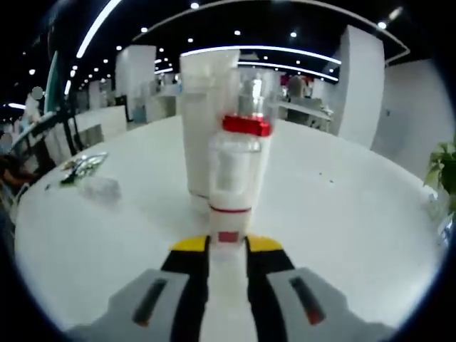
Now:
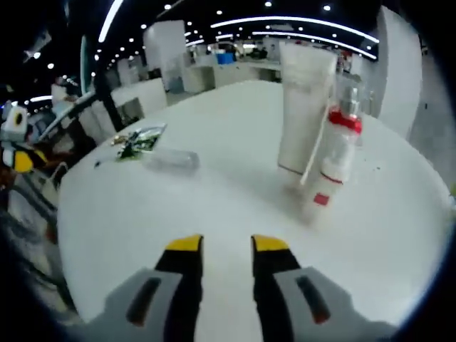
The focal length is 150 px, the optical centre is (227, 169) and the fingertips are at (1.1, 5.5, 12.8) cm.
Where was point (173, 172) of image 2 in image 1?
[99, 201]
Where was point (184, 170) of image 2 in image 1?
[107, 199]
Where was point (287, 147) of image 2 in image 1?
[191, 169]
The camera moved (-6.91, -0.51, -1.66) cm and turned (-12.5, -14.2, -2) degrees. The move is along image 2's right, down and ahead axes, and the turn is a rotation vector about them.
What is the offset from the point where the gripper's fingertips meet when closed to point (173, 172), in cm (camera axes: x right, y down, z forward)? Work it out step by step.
In image 1: (99, 201)
Lens distortion: too large to triangulate
Estimated depth: about 25.1 cm
Right of the camera: about -9.7 cm
Down from the camera: about 0.5 cm
Offset = (right, down, depth) - fingertips = (-9.7, 0.5, 25.1) - (1.1, 5.5, 12.8) = (-10.8, -5.0, 12.3) cm
If I closed now, would that point be between the fingertips? no
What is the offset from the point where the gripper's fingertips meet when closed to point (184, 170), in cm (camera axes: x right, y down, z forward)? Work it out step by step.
In image 1: (107, 199)
Lens distortion: too large to triangulate
Estimated depth: about 25.3 cm
Right of the camera: about -7.6 cm
Down from the camera: about 0.1 cm
Offset = (right, down, depth) - fingertips = (-7.6, 0.1, 25.3) - (1.1, 5.5, 12.8) = (-8.7, -5.4, 12.5) cm
If I closed now, would that point be between the fingertips? no
